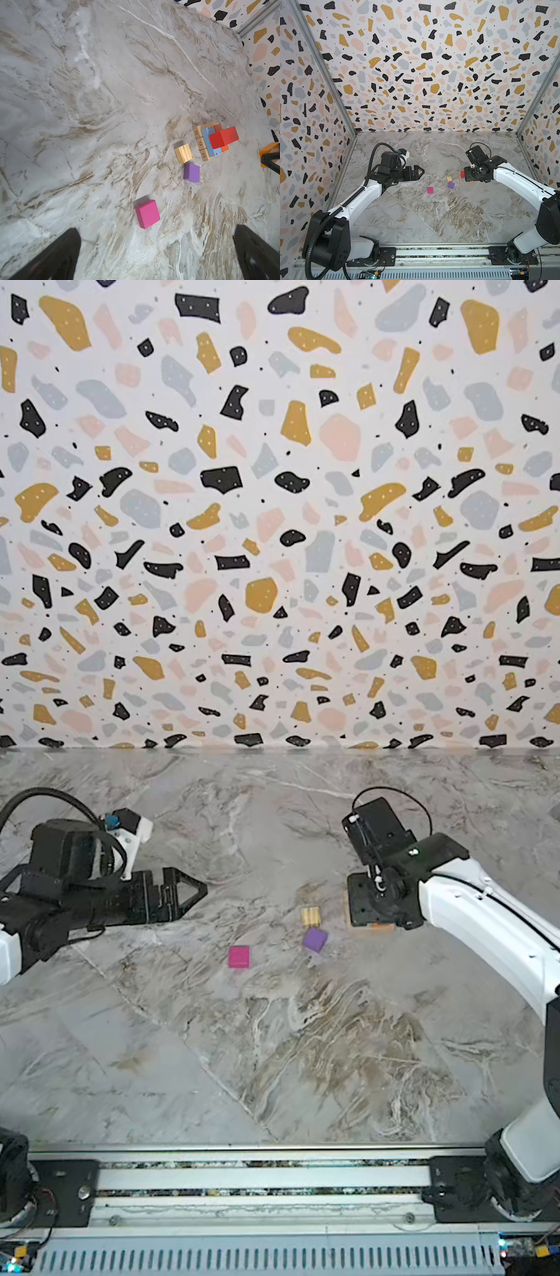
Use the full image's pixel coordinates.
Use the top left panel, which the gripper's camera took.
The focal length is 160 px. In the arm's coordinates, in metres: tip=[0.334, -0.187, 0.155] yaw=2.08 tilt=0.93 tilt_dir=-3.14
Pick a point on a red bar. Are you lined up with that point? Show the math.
Red bar: pixel (224, 137)
Spot straight below the gripper: (96, 218)
Gap right in the image ~ 0.217 m
Gap up in the image ~ 0.133 m
Image right, in the arm's axes = (cos(yaw), sin(yaw)) = (cos(2.08), sin(2.08)) = (-0.487, 0.873)
Image up, in the arm's axes = (-sin(yaw), cos(yaw)) = (-0.873, -0.487)
Move = gap right * image right + gap up * image up = 0.217 * (-0.487, 0.873) + 0.133 * (-0.873, -0.487) = (-0.222, 0.125) m
New position = tip + move = (0.334, -0.187) + (-0.222, 0.125) = (0.112, -0.062) m
Distance to move = sqrt((-0.222)**2 + 0.125**2) = 0.255 m
Lined up (within 0.02 m)? 0.255 >= 0.02, so no
